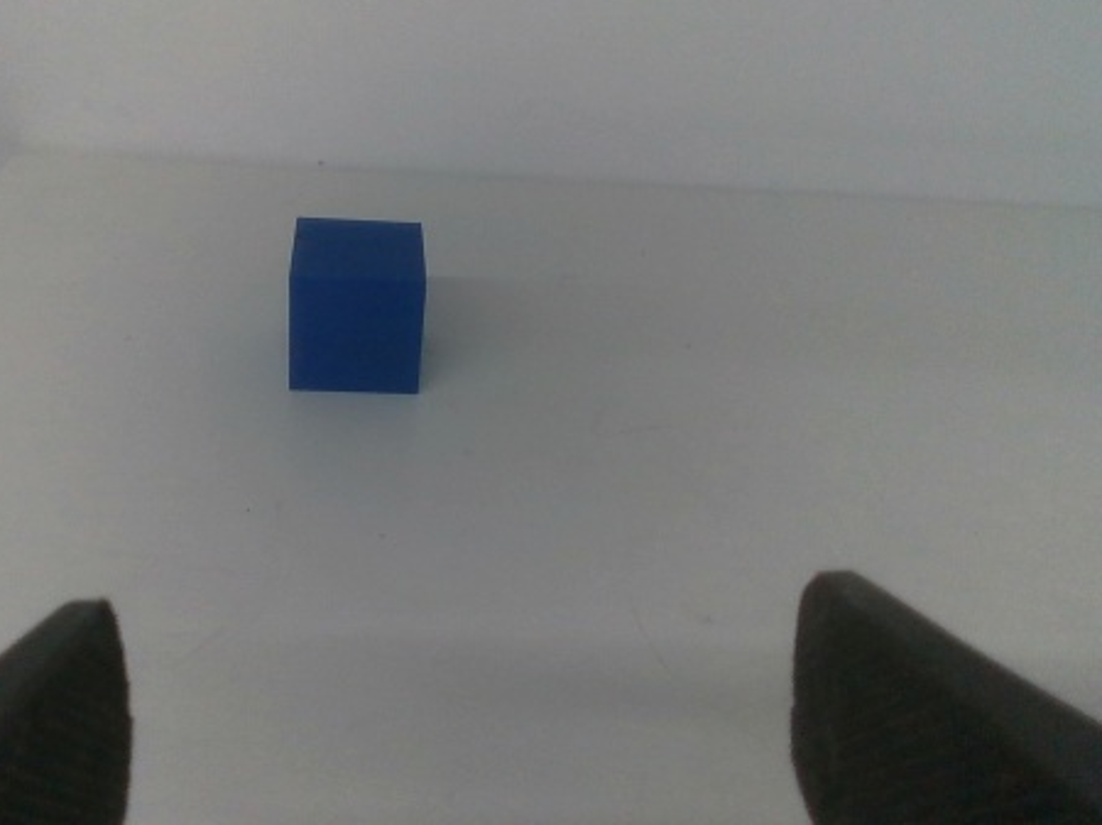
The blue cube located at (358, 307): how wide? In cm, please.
5.0
